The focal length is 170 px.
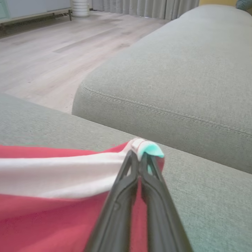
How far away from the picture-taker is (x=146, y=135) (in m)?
0.348

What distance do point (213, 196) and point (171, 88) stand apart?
0.821 feet

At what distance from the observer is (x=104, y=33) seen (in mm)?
2161

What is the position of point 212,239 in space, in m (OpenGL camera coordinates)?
(0.065, -0.085, -0.118)

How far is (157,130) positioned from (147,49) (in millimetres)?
293

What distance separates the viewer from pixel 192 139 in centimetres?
31.8

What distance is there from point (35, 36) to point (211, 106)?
2.233 m

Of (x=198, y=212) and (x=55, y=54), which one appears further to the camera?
(x=55, y=54)

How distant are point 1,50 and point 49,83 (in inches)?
35.16

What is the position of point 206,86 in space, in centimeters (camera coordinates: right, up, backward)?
(16.8, 8.2, -35.4)

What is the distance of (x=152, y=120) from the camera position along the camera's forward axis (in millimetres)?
342

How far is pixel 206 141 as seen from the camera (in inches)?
12.15

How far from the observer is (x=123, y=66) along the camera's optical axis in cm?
43.4

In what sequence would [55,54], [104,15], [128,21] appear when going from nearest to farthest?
[55,54]
[128,21]
[104,15]

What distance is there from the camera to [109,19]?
2.878m

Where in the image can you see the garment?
(1, 196)

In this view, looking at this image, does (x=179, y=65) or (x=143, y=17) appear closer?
(x=179, y=65)

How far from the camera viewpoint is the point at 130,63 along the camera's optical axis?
44.7 cm
